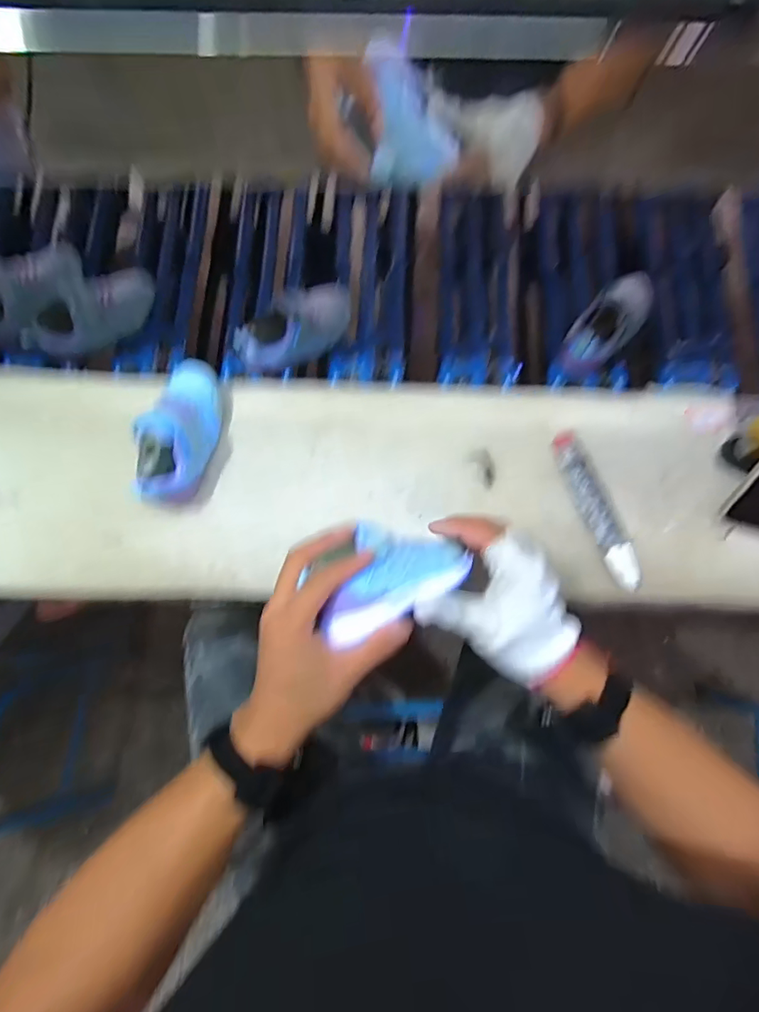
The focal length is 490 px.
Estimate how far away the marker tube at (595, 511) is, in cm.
50.2
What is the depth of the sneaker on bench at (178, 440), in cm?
50.3
